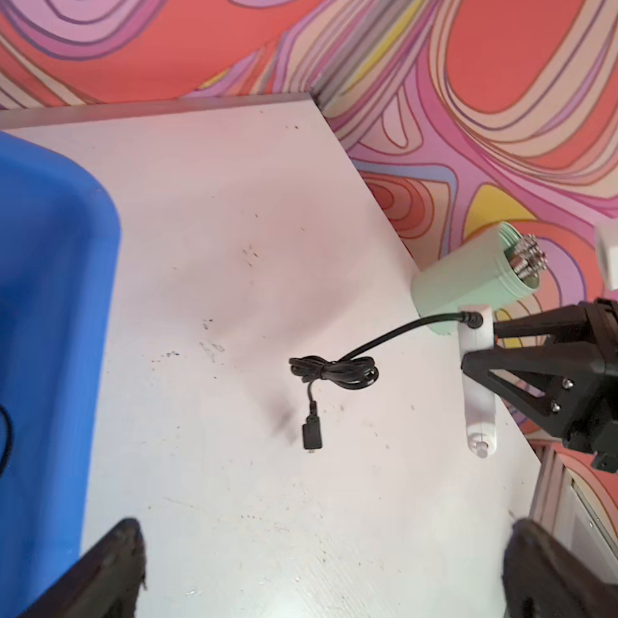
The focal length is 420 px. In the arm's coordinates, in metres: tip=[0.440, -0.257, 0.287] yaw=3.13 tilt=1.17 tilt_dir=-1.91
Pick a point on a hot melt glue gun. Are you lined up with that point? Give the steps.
Hot melt glue gun: pixel (481, 404)
Going straight down, the gripper lands at: (71, 582)
Offset right in the image ≈ 0.207 m
Offset up in the image ≈ 0.104 m
Image right, in the arm's axes = (cos(yaw), sin(yaw)) = (cos(3.13), sin(3.13)) = (-1.000, 0.012)
Image up, in the arm's axes = (-sin(yaw), cos(yaw)) = (-0.012, -1.000)
Move = offset right * image right + offset up * image up = 0.207 * (-1.000, 0.012) + 0.104 * (-0.012, -1.000) = (-0.208, -0.102) m
Target = tip + move = (0.440, -0.257) + (-0.208, -0.102) = (0.232, -0.359) m
Length of the move = sqrt((-0.208)^2 + (-0.102)^2) = 0.232 m
Lined up (within 0.02 m)? 0.232 >= 0.02, so no
